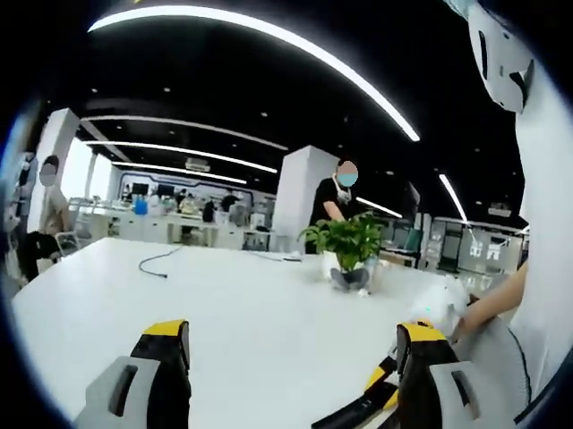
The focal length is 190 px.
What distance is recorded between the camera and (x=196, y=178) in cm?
466.1

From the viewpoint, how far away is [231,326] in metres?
0.362

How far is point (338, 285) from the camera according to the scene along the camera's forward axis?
717 mm

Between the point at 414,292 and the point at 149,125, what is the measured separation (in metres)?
4.735

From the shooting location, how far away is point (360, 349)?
33.7cm

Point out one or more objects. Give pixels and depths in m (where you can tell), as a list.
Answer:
- potted green plant (345, 246): 0.806 m
- thin cable (141, 264)
- white table (224, 304): 0.457 m

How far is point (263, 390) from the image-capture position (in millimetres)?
203

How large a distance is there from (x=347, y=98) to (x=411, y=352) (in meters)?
2.632

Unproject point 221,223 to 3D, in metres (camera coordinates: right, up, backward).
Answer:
(-1.270, 0.138, -3.024)

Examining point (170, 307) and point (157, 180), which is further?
point (157, 180)

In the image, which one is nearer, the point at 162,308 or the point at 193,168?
the point at 162,308

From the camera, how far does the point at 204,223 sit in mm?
2655

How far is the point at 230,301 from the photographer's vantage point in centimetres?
48.2

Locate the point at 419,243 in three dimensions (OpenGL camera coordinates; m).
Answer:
(1.231, -0.115, -1.622)

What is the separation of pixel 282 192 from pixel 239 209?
97.9 cm

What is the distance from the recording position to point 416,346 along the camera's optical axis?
0.068 m

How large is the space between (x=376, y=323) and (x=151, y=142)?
5369 mm

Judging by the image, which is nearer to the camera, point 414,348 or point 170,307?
point 414,348
